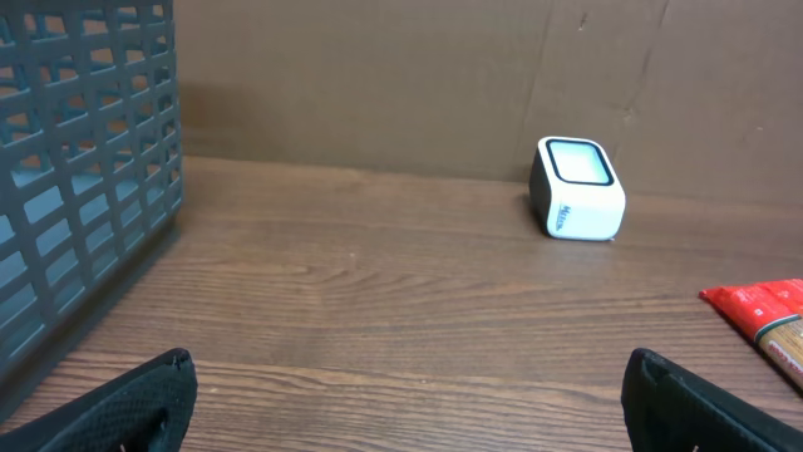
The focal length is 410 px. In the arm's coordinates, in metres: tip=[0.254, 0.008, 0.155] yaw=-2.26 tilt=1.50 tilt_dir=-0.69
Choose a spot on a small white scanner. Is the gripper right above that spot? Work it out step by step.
Small white scanner: at (575, 187)
Where the gripper would land: below the picture
Error right in the picture ≈ 0.209 m
Error up in the picture ≈ 0.363 m
Picture right, in the arm's axes = (cos(yaw), sin(yaw)) = (cos(-2.26), sin(-2.26)) = (-0.636, -0.772)
Picture up, in the arm's axes = (-sin(yaw), cos(yaw)) = (0.772, -0.636)
Move = error right * picture right + error up * picture up = 0.209 * (-0.636, -0.772) + 0.363 * (0.772, -0.636) = (0.147, -0.392) m
New position = tip + move = (0.254, 0.008) + (0.147, -0.392) = (0.401, -0.384) m
Distance to move = sqrt(0.147^2 + (-0.392)^2) = 0.419 m
Lined up (within 0.02 m)? 0.419 >= 0.02, so no
